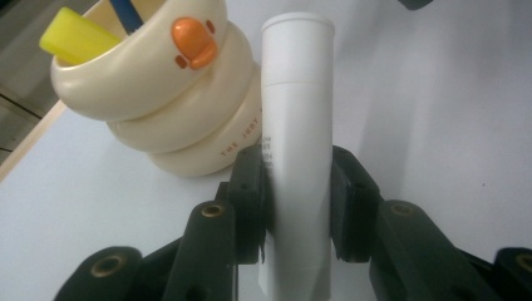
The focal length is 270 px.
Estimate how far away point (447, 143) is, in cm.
14.1
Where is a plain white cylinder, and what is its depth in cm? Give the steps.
Position in the image: (297, 33)
Opposite edges: (264, 156), (331, 157)
Size in the image = √((331 - 264)² + (157 - 156)²) = 67 px
Physical size ≈ 2.2 cm
Distance = focal length × physical size / size in the image = 270 × 2.2 / 67 = 8.9 cm
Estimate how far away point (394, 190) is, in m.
0.139
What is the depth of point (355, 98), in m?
0.178
